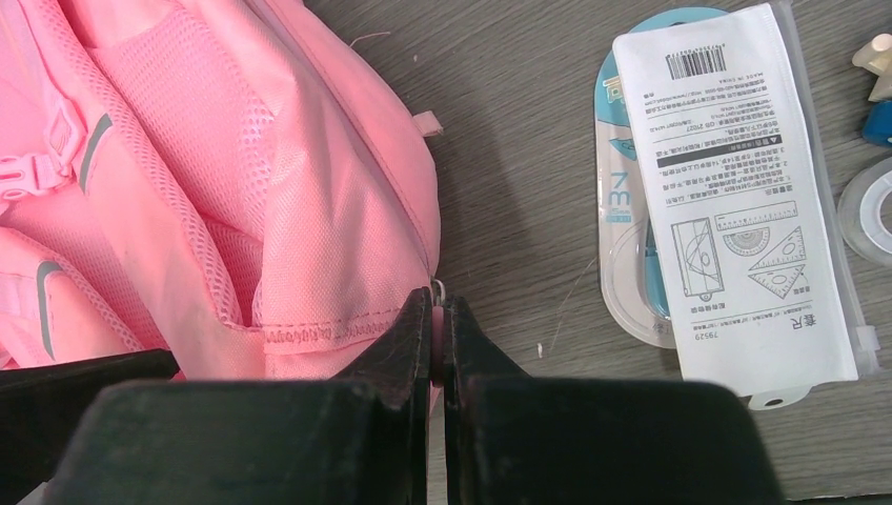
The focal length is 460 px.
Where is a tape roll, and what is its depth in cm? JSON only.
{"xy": [852, 216], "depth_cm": 19.7}
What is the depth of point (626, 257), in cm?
23.9
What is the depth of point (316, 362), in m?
0.148
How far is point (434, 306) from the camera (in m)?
0.131
